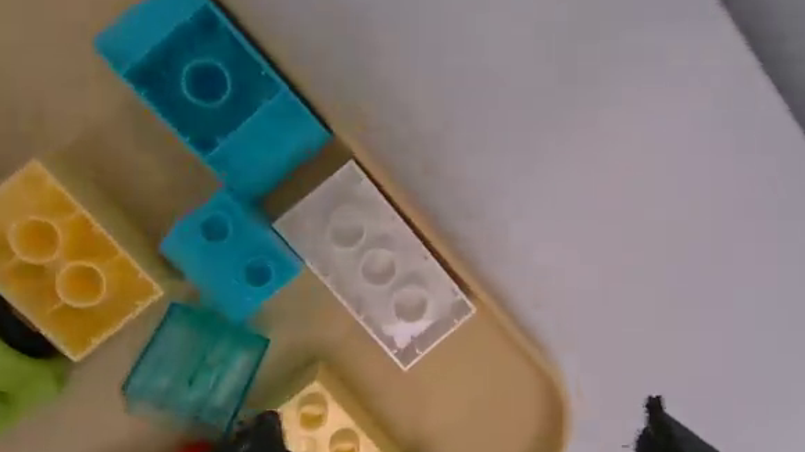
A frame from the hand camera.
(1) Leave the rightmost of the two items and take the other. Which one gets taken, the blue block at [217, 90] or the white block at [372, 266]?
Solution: The blue block
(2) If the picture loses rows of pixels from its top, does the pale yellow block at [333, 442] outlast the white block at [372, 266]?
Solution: Yes
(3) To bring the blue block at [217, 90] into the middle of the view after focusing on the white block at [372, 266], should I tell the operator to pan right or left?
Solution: Left
